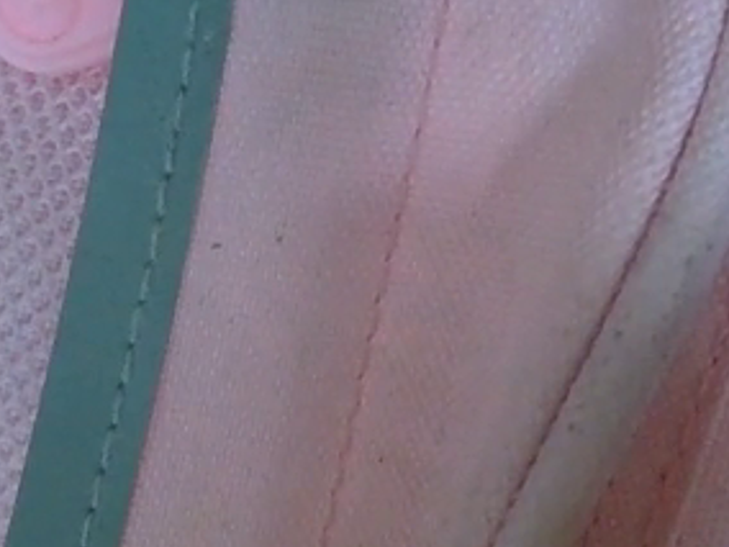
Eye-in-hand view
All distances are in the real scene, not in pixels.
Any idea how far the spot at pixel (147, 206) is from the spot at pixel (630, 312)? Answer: It comes to 49 millimetres.
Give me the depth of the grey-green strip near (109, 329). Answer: Approximately 101 millimetres.
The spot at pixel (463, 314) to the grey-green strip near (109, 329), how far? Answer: About 36 millimetres apart.
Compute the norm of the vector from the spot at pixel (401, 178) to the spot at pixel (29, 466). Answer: About 47 millimetres.
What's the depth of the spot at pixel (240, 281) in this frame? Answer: The spot at pixel (240, 281) sits about 99 millimetres away.
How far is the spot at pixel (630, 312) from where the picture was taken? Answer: Close to 75 millimetres.
